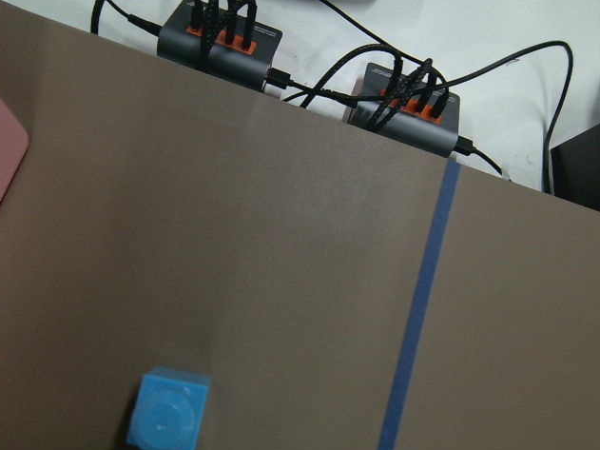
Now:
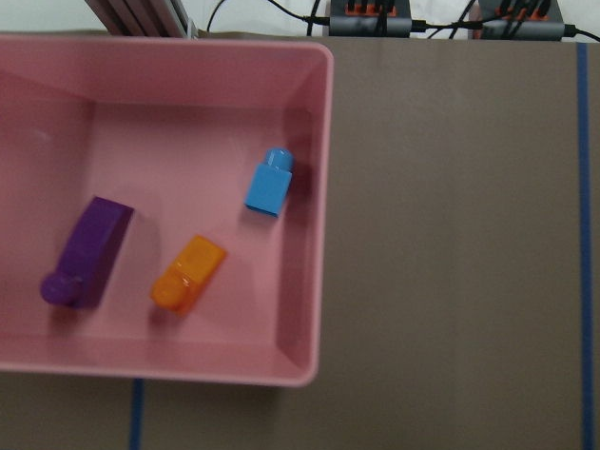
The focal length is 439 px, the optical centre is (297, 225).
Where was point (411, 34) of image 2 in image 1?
[266, 86]
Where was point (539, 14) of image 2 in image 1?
[432, 114]
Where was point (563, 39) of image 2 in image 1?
[453, 155]
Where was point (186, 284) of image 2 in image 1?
out of view
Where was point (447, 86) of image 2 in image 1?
[250, 162]
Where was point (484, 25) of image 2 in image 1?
[359, 104]
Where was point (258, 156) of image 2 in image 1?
out of view
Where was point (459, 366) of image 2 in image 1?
out of view
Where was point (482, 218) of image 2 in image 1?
[234, 378]
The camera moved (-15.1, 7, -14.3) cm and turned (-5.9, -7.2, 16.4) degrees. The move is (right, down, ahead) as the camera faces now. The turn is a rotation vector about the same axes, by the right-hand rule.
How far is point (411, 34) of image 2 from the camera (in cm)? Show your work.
Match in image 1: (266, 86)
Lens distortion: small
Corrected for the turn = (266, 86) rotated by (5.9, 7.2, -16.4) degrees = (275, 43)
Disparity in x = 275 − 411 = -136 px
Pixels from centre = 275 − 297 = -22 px
Depth = (focal length × move right − pixels from centre × move ahead) / disparity = (439 × (-15.1) − (-22) × (-14.3)) / (-136) = (-6628.9 − 314.6) / (-136) = -6943.5 / (-136) = 51.1 cm
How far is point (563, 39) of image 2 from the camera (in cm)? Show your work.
Match in image 1: (453, 155)
Lens distortion: small
Corrected for the turn = (453, 155) rotated by (5.9, 7.2, -16.4) degrees = (487, 50)
Disparity in x = 487 − 563 = -76 px
Pixels from centre = 487 − 297 = 190 px
Depth = (focal length × move right − pixels from centre × move ahead) / disparity = (439 × (-15.1) − 190 × (-14.3)) / (-76) = (-6628.9 − (-2717)) / (-76) = -3911.9 / (-76) = 51.5 cm
